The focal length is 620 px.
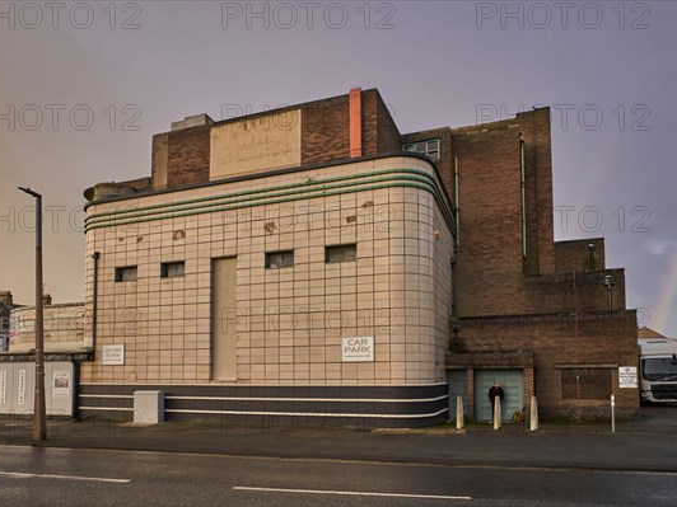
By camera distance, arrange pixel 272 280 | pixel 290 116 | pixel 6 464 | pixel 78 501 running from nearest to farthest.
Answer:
pixel 78 501
pixel 6 464
pixel 272 280
pixel 290 116

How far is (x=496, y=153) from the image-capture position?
3163 centimetres

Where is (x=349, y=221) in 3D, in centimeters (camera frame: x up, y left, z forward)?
(118, -40, 2284)

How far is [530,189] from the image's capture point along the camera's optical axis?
3235 cm

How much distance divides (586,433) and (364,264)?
9154 mm

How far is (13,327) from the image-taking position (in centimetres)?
4024

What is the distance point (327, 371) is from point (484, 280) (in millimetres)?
11549

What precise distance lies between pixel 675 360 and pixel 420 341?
58.9ft

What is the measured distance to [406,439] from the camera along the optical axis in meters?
18.4

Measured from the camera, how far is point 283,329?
2332 cm

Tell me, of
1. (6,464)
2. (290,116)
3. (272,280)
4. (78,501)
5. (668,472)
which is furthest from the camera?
(290,116)

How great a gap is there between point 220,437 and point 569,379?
14.1 metres

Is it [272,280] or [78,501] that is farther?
[272,280]

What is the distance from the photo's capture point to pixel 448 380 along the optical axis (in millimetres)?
25336

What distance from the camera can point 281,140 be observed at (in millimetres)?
29614

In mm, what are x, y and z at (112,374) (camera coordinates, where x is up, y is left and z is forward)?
(-5155, 9630, 26404)

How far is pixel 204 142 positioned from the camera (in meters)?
32.2

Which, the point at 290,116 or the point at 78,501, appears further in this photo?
the point at 290,116

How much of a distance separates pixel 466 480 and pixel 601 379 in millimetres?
14690

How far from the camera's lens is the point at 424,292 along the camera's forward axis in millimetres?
22088

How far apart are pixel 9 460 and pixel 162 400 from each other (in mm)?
9156

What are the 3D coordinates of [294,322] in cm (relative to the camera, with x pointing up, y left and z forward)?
(-258, 165, 2316)
